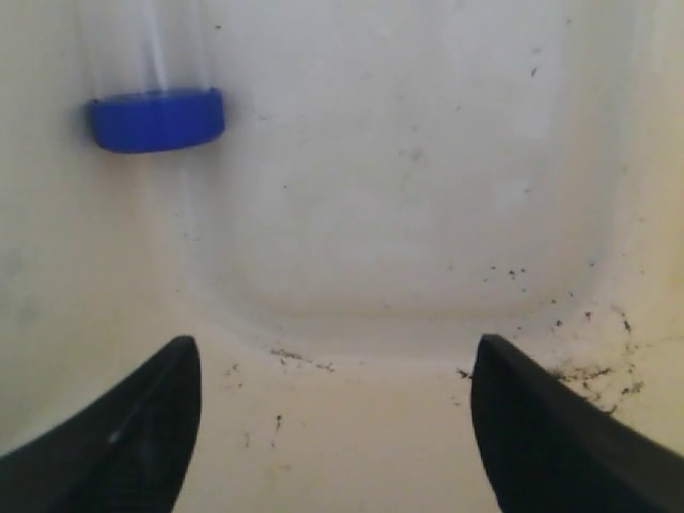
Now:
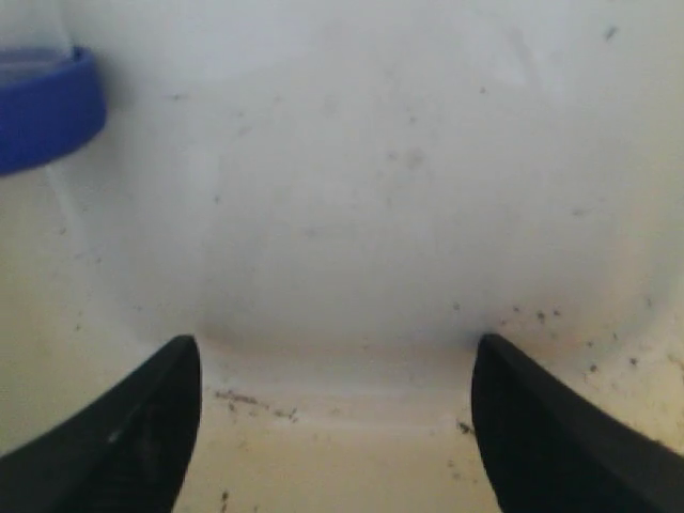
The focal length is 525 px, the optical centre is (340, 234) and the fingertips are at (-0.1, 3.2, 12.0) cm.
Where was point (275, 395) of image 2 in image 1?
[316, 352]
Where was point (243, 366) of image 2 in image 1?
[292, 327]
